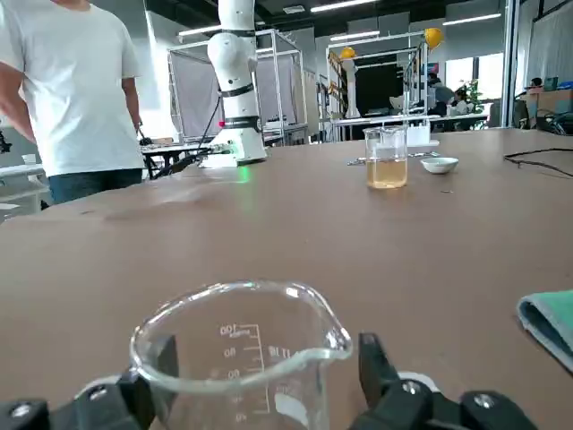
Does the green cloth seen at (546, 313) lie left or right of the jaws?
I'd say right.
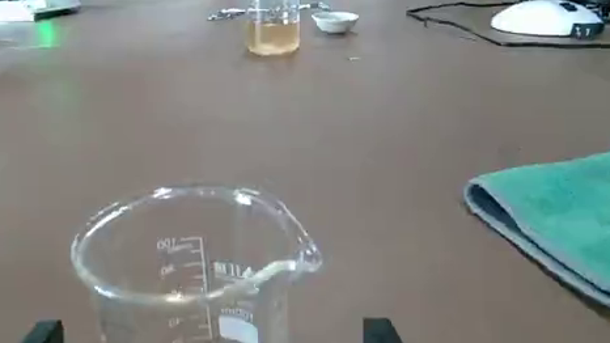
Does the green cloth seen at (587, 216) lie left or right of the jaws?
I'd say right.
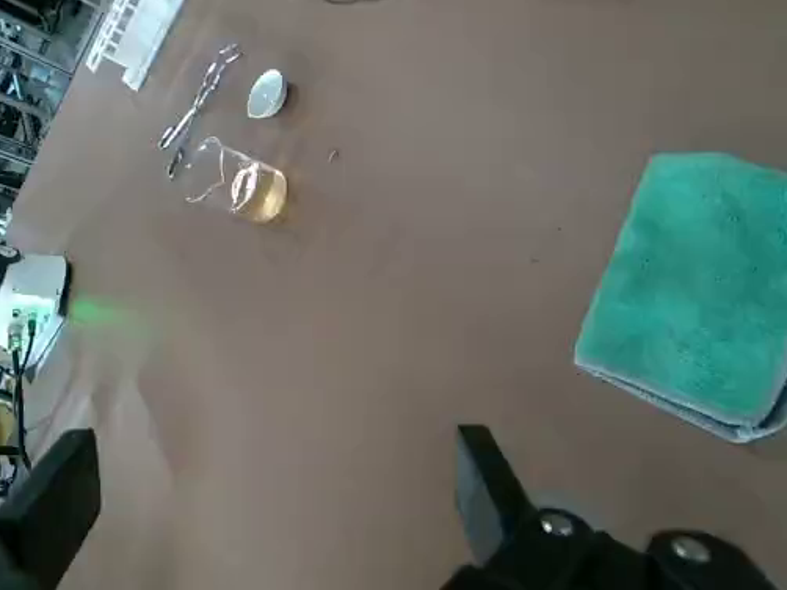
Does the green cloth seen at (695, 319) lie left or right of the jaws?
I'd say right.
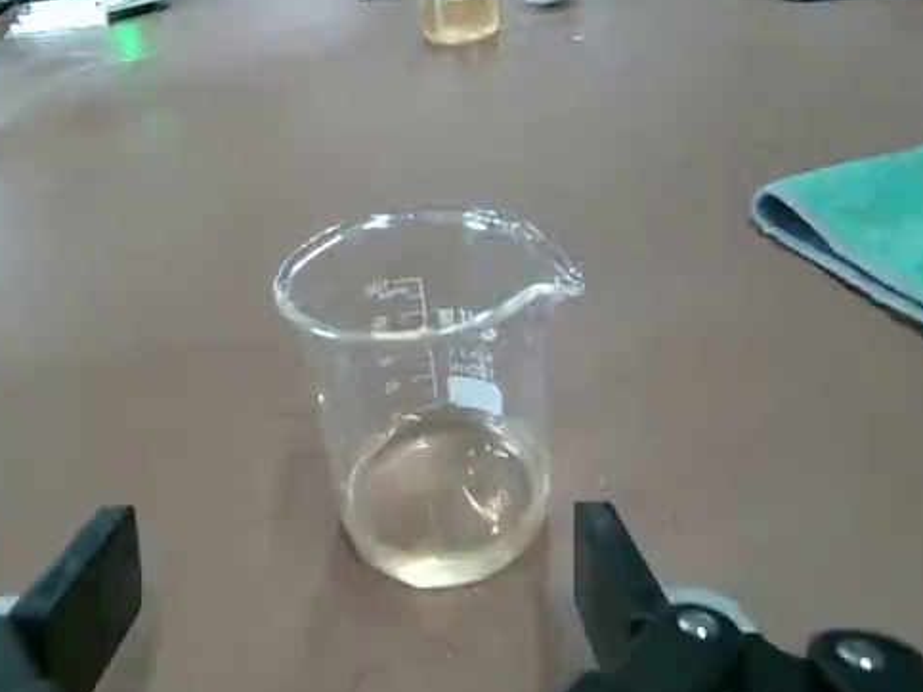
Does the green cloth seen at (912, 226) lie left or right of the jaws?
I'd say right.
